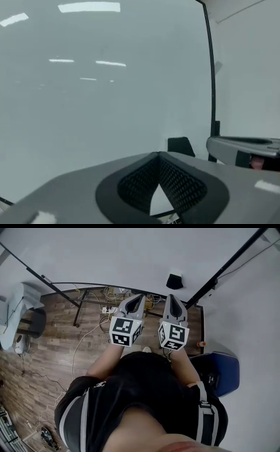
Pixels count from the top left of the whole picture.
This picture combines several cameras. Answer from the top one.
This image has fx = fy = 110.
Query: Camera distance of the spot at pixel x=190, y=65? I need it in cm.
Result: roughly 30.8 cm
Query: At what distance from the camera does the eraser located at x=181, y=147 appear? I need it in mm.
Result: roughly 269 mm
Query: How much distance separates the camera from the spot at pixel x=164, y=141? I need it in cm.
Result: roughly 29.1 cm
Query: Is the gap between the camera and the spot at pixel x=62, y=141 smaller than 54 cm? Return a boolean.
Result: true
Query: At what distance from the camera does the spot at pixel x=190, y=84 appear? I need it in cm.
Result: roughly 30.8 cm
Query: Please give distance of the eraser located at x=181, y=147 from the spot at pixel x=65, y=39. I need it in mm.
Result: roughly 413 mm
